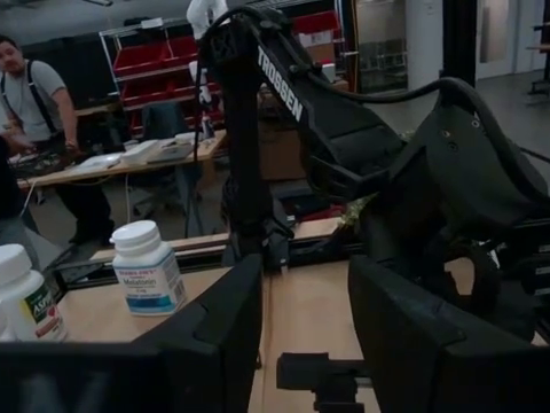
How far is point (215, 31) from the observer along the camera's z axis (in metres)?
0.426

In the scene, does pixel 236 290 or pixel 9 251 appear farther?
pixel 9 251

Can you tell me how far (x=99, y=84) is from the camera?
176.09 inches

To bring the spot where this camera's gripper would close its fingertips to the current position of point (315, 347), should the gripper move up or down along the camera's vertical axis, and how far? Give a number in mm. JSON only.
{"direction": "down", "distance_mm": 165}

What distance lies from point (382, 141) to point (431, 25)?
5.617 meters

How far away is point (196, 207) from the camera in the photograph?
265.8 cm

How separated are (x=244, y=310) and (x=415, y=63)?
5787 mm

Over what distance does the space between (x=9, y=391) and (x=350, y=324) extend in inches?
20.50

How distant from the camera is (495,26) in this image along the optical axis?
547.8 centimetres

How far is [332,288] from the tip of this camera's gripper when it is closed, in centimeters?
51.2

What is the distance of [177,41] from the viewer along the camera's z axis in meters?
4.204

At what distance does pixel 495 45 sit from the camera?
555.6cm

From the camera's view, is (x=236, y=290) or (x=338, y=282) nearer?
(x=236, y=290)

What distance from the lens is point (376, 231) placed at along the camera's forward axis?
26.9cm

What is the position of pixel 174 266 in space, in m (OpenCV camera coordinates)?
(-0.094, 0.057, 0.349)

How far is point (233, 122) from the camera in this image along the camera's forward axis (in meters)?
0.512

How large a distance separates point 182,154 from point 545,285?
1906mm

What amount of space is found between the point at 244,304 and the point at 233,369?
0.042ft

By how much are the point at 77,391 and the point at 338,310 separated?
1.788ft

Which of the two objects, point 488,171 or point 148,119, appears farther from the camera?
point 148,119

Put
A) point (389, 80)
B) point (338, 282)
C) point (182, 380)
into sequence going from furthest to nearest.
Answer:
1. point (389, 80)
2. point (338, 282)
3. point (182, 380)

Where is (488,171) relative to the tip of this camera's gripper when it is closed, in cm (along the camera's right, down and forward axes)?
(10.5, -3.9, 9.1)

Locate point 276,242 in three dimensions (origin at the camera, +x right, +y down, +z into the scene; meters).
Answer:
(0.003, 0.067, 0.687)

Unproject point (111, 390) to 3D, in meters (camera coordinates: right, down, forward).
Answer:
(-0.015, 0.017, 0.034)

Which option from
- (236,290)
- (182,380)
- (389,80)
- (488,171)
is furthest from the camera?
(389,80)

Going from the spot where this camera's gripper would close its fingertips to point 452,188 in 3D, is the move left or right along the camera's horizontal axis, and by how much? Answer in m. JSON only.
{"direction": "right", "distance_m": 0.082}

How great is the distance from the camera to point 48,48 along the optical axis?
4.503m
